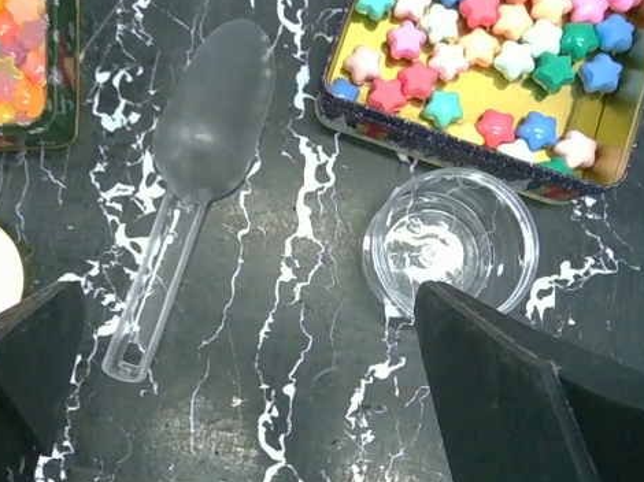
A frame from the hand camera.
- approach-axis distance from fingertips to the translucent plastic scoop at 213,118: 0.181 m.
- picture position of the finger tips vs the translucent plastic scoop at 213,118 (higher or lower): Lower.
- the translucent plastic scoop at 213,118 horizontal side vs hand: Left.
